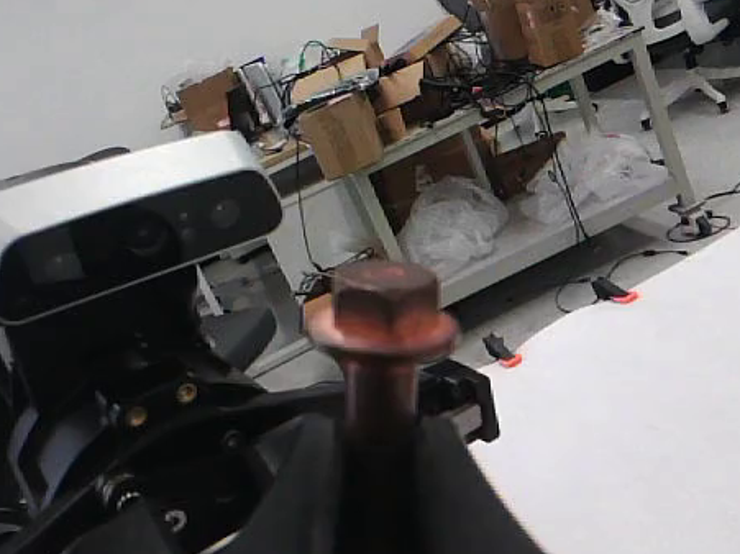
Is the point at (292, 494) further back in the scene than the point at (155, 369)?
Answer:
No.
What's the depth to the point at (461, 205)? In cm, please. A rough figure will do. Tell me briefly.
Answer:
Maybe 259 cm.
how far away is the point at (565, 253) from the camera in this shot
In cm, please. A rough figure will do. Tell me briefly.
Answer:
Close to 263 cm.
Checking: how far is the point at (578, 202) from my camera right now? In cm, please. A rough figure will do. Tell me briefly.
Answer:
Its depth is about 245 cm.
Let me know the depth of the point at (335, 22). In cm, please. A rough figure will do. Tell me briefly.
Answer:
The point at (335, 22) sits about 361 cm away.
